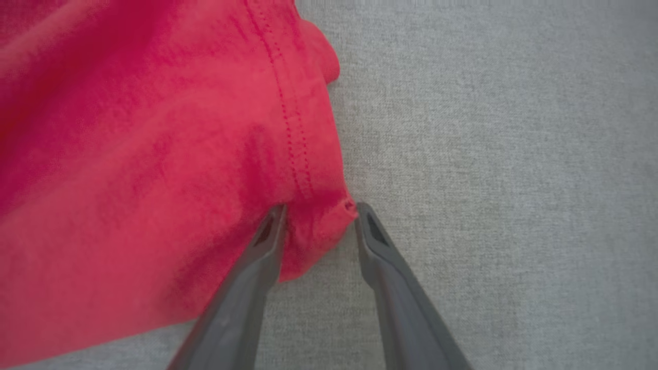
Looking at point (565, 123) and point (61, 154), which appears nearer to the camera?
point (61, 154)

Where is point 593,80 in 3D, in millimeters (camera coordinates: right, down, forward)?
(162, -77, 145)

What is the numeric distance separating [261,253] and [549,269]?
0.438 ft

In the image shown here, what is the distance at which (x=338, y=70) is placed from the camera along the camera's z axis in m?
0.124

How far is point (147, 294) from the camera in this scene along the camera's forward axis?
99mm

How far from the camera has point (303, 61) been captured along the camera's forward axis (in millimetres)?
109

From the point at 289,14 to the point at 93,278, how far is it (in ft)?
0.446

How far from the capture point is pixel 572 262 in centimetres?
11.9

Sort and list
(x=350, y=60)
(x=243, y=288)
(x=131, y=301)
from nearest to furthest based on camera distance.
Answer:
(x=243, y=288), (x=131, y=301), (x=350, y=60)

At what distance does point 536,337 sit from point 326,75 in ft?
0.517

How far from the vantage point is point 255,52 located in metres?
0.111

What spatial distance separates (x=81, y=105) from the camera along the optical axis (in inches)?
4.21

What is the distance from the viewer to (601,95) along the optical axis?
0.143 m

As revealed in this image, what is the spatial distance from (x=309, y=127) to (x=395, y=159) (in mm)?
44

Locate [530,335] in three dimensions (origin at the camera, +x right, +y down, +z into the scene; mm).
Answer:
(92, 60, 112)

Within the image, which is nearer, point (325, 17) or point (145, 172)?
point (145, 172)

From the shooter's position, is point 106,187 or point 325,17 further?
point 325,17

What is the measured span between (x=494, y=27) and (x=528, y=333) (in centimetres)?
16.8

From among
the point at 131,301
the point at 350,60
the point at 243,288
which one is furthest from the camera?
the point at 350,60

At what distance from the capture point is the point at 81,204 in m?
0.097

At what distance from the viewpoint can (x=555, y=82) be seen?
5.50 inches

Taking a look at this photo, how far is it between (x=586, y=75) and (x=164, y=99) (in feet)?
0.770

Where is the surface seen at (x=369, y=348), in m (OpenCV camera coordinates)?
(0.017, 0.060, 0.105)
